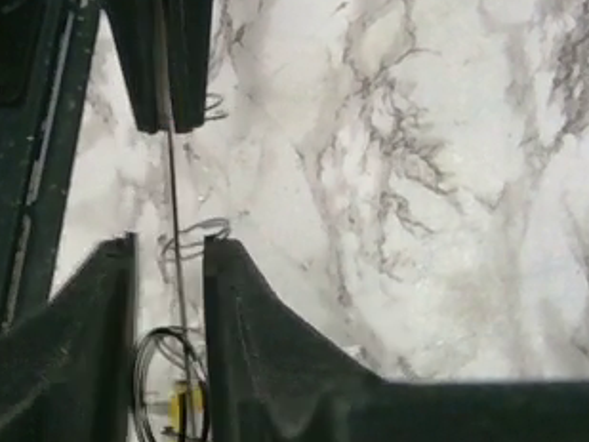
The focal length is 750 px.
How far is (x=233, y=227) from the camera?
0.434 meters

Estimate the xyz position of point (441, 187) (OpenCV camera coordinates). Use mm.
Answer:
(80, -19, 427)

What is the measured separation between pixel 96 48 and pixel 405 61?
0.207 metres

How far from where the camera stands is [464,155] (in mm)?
433

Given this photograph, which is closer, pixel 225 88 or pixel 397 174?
pixel 397 174

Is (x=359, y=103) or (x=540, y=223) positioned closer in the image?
(x=540, y=223)

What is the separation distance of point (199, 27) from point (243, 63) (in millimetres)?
332

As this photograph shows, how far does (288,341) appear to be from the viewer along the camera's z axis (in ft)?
0.303

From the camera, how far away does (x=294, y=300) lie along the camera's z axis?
1.359 feet

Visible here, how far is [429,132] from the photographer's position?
440 mm

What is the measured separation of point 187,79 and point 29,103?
14.51 inches

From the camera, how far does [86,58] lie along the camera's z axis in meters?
0.497

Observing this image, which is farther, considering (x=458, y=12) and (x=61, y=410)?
(x=458, y=12)

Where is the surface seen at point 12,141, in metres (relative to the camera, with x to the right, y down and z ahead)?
(-0.188, -0.052, 0.479)

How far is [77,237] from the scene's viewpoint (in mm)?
445

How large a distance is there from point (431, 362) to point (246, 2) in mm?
258

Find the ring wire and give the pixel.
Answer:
(174, 181)

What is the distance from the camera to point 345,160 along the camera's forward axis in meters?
0.440
